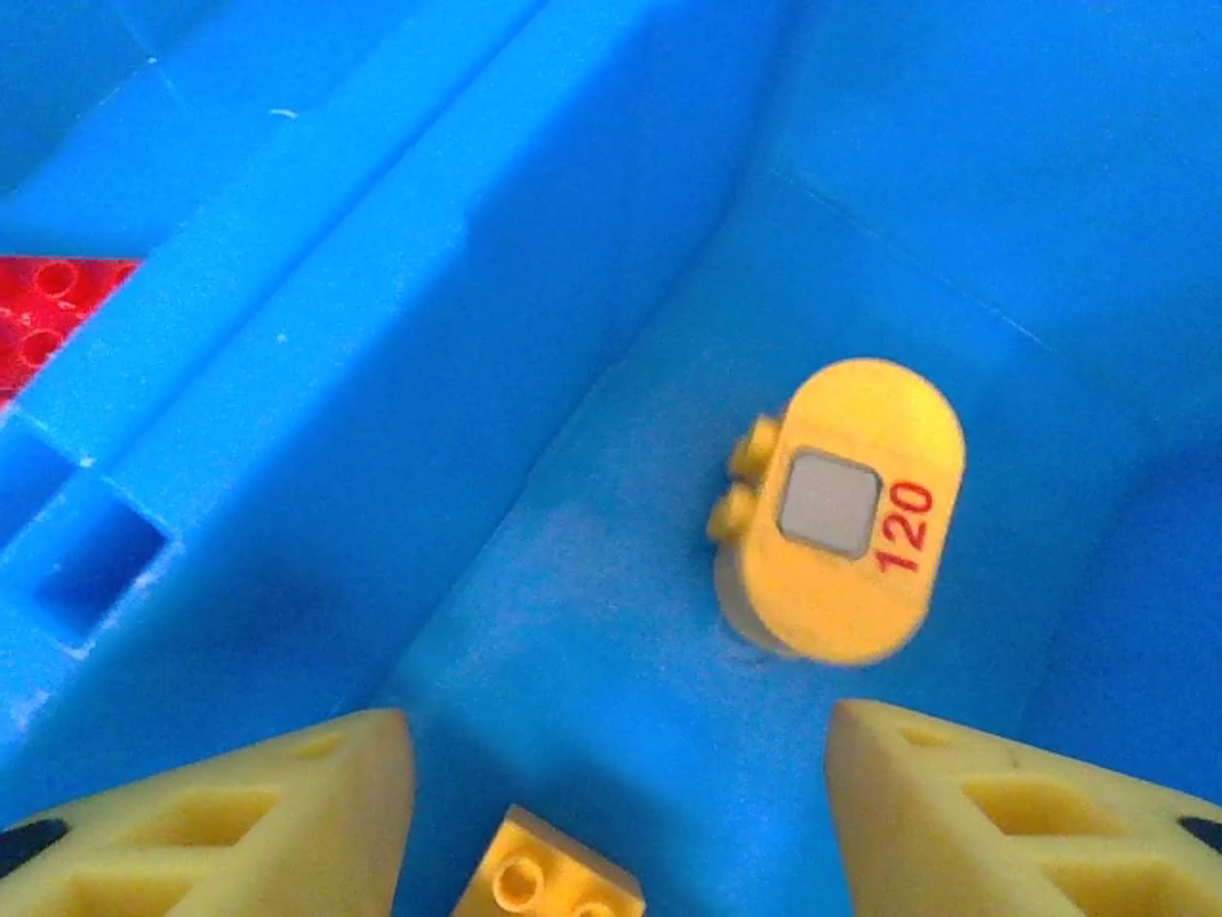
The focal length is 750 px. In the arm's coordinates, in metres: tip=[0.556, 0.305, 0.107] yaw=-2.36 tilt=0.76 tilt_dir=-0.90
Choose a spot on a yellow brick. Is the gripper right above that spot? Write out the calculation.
Yellow brick: pixel (554, 883)
Going straight down, the gripper lands at: (588, 724)
Offset right in the picture: about -0.007 m
Offset up in the picture: about -0.028 m
Picture right, in the arm's axes = (cos(yaw), sin(yaw)) = (cos(-2.36), sin(-2.36)) = (-0.710, -0.704)
Picture up, in the arm's axes = (-sin(yaw), cos(yaw)) = (0.704, -0.710)
Move = offset right * picture right + offset up * picture up = -0.007 * (-0.710, -0.704) + (-0.028) * (0.704, -0.710) = (-0.015, 0.025) m
Goal = tip + move = (0.556, 0.305) + (-0.015, 0.025) = (0.541, 0.330) m
Length of the move = sqrt((-0.015)^2 + 0.025^2) = 0.029 m
Lined up (within 0.02 m)? 0.029 >= 0.02, so no
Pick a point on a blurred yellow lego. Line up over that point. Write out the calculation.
Blurred yellow lego: pixel (841, 516)
Going straight down, the gripper lands at: (588, 724)
Offset right in the picture: about 0.048 m
Offset up in the picture: about 0.038 m
Picture right, in the arm's axes = (cos(yaw), sin(yaw)) = (cos(-2.36), sin(-2.36)) = (-0.710, -0.704)
Picture up, in the arm's axes = (-sin(yaw), cos(yaw)) = (0.704, -0.710)
Move = offset right * picture right + offset up * picture up = 0.048 * (-0.710, -0.704) + 0.038 * (0.704, -0.710) = (-0.007, -0.061) m
Goal = tip + move = (0.556, 0.305) + (-0.007, -0.061) = (0.549, 0.244) m
Length of the move = sqrt((-0.007)^2 + (-0.061)^2) = 0.061 m
Lined up to begin with (within 0.02 m)? 0.061 >= 0.02, so no
